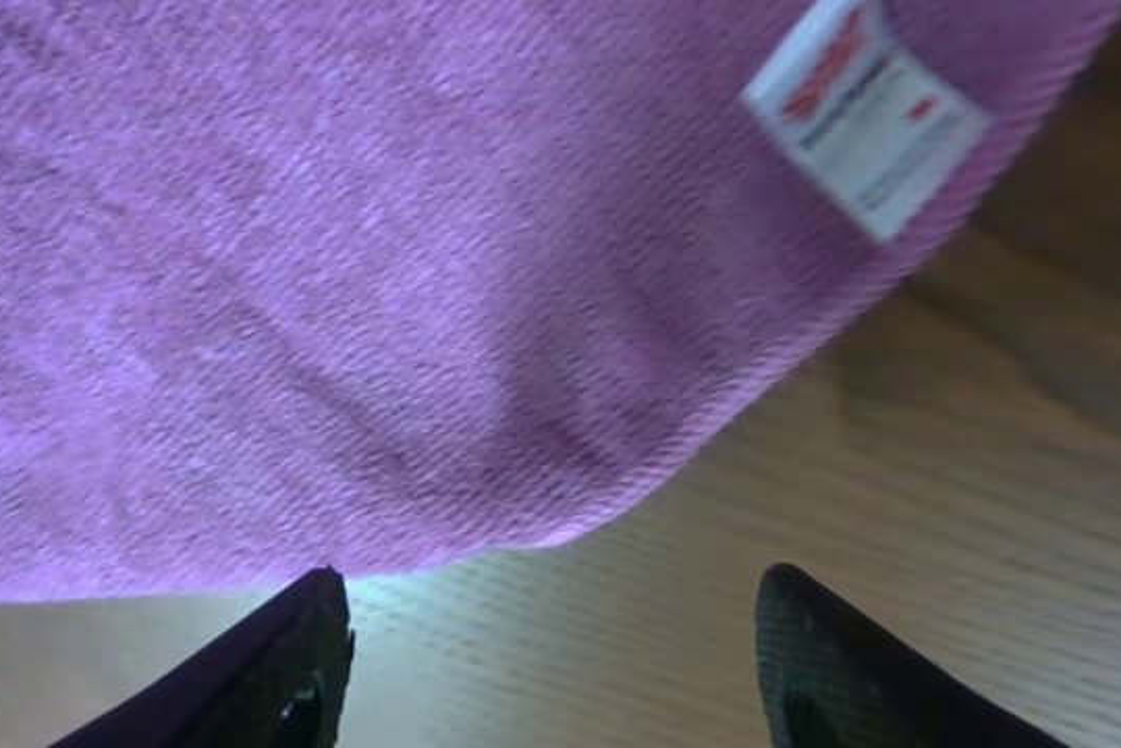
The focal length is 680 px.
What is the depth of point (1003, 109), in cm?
9.8
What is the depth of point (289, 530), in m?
0.145
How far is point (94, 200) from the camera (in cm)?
12.5
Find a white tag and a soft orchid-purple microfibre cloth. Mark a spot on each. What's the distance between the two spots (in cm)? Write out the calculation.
White tag: pixel (875, 125), depth ≈ 10.2 cm
Soft orchid-purple microfibre cloth: pixel (358, 269), depth ≈ 12.3 cm
Offset across the image ≈ 8.7 cm
Depth offset = 12.3 - 10.2 = 2.1 cm
Distance = √(offset across the image² + depth offset²) = √(8.7² + 2.1²) = 8.9 cm
